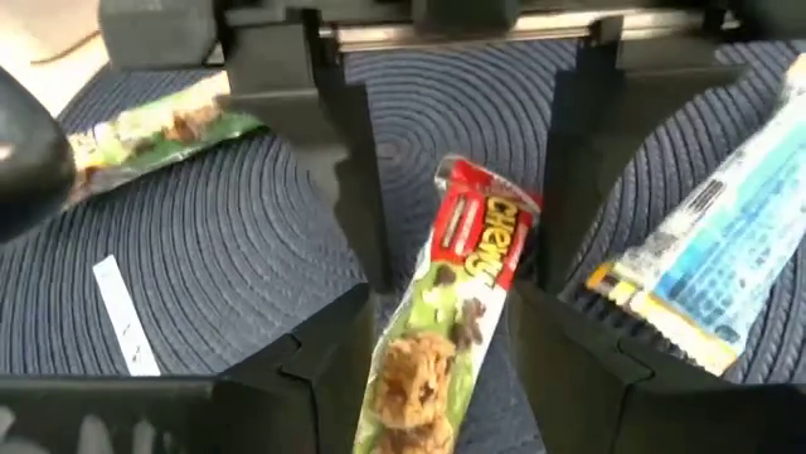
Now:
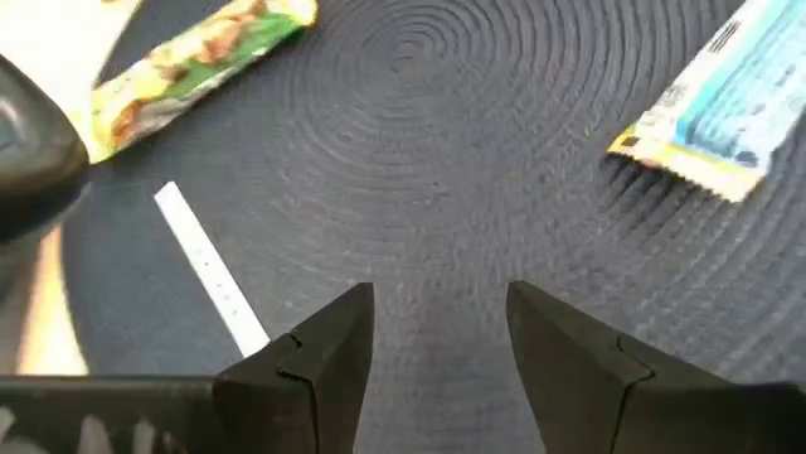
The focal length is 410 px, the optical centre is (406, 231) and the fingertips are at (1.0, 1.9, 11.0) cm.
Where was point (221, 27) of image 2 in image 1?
[196, 104]
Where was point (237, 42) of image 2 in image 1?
[210, 123]
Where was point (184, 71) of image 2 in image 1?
[149, 145]
